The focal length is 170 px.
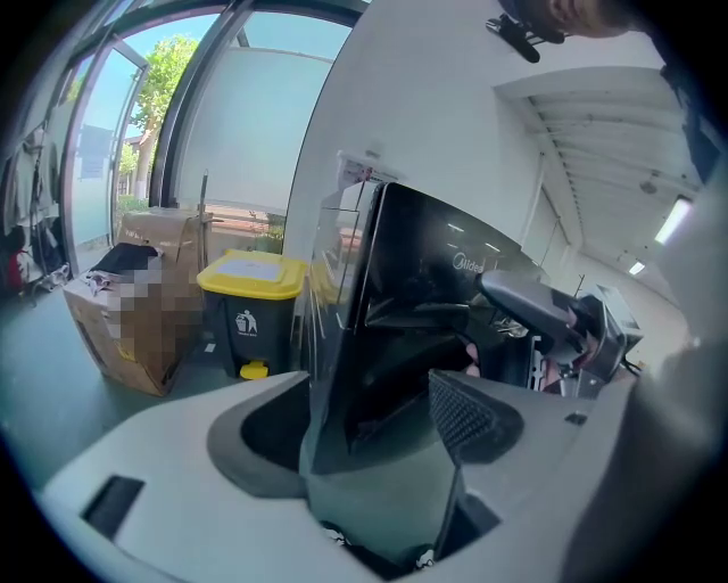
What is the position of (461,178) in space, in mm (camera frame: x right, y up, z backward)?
(675, 807, -1029)

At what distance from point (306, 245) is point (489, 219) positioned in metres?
1.528

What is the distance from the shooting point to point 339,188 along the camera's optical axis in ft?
1.065

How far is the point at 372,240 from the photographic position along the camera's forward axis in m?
0.125

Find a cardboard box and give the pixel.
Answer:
[131, 309]

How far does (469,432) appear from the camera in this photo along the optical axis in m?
0.064

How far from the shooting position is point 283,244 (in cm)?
85.4

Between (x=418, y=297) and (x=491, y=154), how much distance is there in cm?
172.0

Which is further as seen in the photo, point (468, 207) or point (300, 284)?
point (468, 207)

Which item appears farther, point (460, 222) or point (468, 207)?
point (468, 207)

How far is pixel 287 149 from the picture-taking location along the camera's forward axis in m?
0.832

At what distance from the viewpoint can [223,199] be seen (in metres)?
0.838

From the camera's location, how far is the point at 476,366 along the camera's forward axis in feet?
0.505

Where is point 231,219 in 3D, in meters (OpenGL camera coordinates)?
(-0.899, 0.461, -0.905)

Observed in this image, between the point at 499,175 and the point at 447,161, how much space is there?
2.180ft

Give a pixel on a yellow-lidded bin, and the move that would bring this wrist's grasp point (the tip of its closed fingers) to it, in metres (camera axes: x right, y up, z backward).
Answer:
(248, 309), offset (-0.412, -0.014, -0.398)

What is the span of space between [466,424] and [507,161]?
2029 millimetres

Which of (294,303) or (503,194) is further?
(503,194)

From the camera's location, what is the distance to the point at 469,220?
0.452 ft
